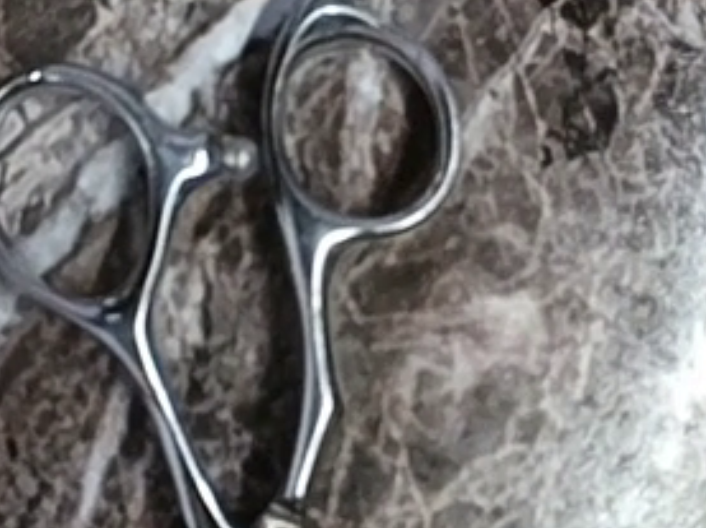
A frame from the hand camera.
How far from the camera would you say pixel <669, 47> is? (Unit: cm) It's roughly 10.7 centimeters from the lens.
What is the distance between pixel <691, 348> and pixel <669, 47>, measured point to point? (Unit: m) About 0.039 meters apart.
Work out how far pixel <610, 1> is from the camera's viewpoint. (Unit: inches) Roughly 4.2 inches.
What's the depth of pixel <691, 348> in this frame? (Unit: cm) I'd say 10.7 centimeters.
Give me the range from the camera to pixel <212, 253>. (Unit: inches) Estimated at 3.9 inches.
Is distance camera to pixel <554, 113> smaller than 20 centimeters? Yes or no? Yes.
